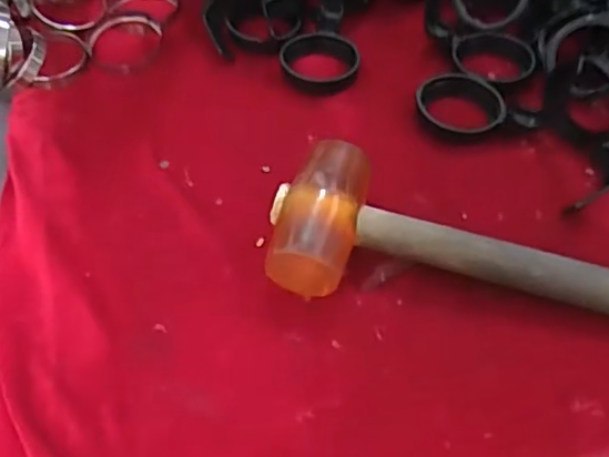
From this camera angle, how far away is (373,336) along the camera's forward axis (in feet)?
1.40

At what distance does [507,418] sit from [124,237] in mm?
286

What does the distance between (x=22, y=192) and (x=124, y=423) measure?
21.2cm

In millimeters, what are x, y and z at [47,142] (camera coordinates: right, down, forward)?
(-212, -71, 519)

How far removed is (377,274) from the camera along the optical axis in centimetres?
45.7

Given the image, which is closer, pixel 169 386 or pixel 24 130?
pixel 169 386

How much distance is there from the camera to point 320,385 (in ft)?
1.33

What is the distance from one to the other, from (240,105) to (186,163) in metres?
0.08

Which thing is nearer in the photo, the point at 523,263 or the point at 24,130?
the point at 523,263

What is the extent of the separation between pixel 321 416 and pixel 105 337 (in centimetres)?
14.9

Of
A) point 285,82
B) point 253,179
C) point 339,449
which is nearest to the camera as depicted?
point 339,449

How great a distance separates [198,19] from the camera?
60.9 cm

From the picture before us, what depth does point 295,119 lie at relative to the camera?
1.813 ft

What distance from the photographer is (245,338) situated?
16.53 inches

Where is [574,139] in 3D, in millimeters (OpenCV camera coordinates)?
(224, -74, 543)

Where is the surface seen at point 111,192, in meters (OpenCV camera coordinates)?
(-0.150, -0.028, 0.493)

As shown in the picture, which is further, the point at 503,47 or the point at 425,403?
the point at 503,47

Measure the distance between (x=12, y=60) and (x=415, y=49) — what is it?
355 mm

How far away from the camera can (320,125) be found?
54.7 centimetres

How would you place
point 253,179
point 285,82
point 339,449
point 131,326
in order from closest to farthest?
point 339,449 → point 131,326 → point 253,179 → point 285,82

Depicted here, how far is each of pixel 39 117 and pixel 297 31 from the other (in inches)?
9.79

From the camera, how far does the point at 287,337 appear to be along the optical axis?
423mm

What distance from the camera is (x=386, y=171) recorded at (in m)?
0.51
